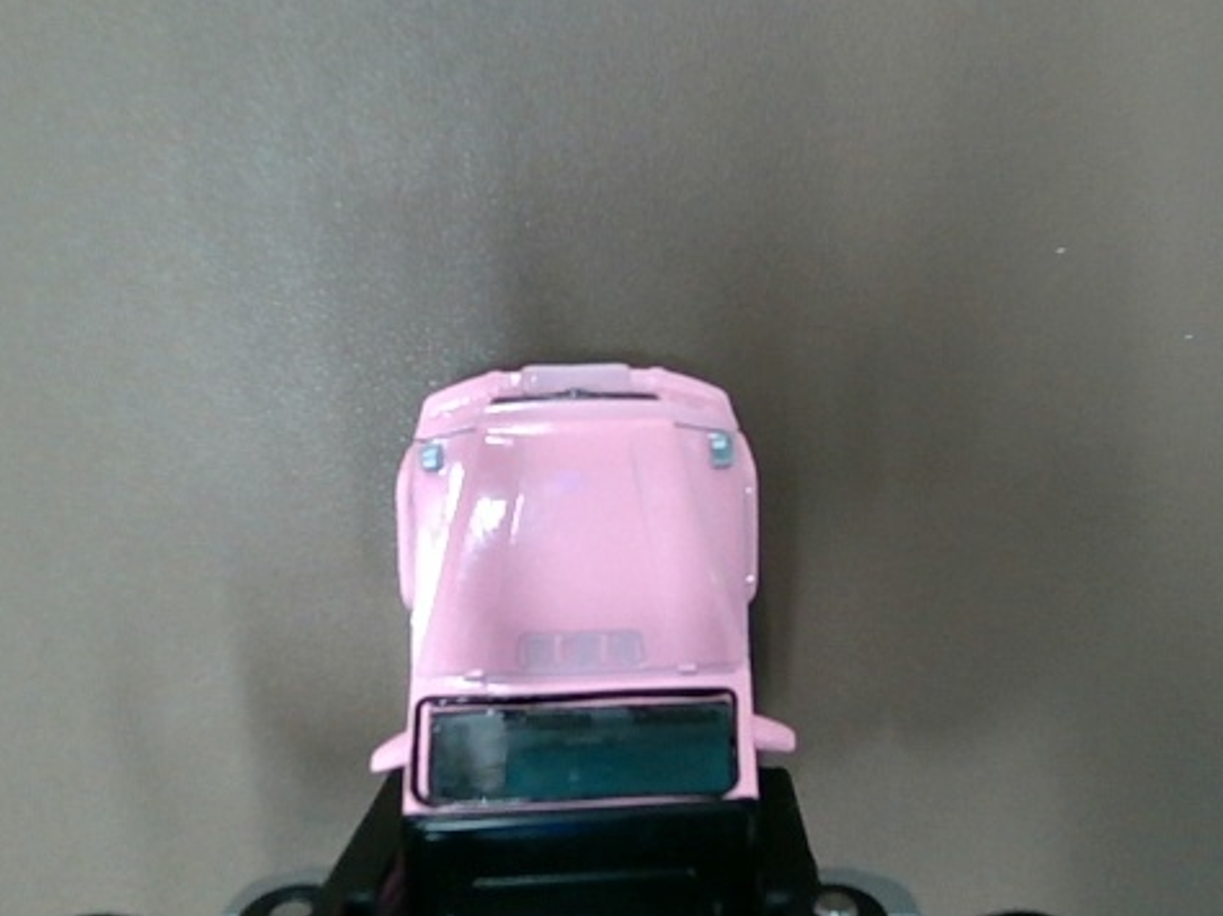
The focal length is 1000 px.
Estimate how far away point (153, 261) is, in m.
0.157
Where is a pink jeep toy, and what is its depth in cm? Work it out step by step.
Pixel: (576, 499)
Edge pixels: (564, 368), (585, 804)
Size in the image = sqrt((585 - 564)^2 + (804 - 368)^2) = 437 px
Real size ≈ 6.1 cm
Distance from the camera = focal length * real size / size in the image = 1000 * 6.1 / 437 = 14.0 cm
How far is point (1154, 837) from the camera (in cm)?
17.8
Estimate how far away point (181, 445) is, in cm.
16.1
